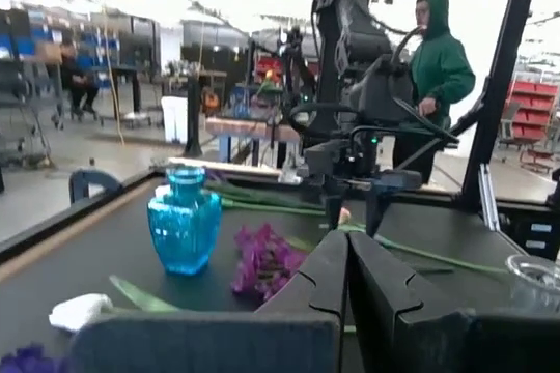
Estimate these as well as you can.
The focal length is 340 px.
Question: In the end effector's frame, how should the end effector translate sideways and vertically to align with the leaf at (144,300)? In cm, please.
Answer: To center the leaf at (144,300) on the tool axis, the gripper moves 18.5 cm left and 16.4 cm down.

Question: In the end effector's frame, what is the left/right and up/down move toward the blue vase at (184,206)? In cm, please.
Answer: The in-plane displacement from the gripper axis to the blue vase at (184,206) amounts to 16.7 cm left and 9.6 cm down.

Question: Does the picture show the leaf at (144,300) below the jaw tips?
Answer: Yes.

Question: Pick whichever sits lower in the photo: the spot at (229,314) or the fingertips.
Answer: The spot at (229,314) is lower in the photo.

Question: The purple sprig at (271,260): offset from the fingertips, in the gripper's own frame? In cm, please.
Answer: Move the gripper 7.2 cm left, 17.9 cm down and 27.9 cm forward.

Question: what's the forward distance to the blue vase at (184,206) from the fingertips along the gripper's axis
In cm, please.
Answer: About 26.0 cm, forward only.

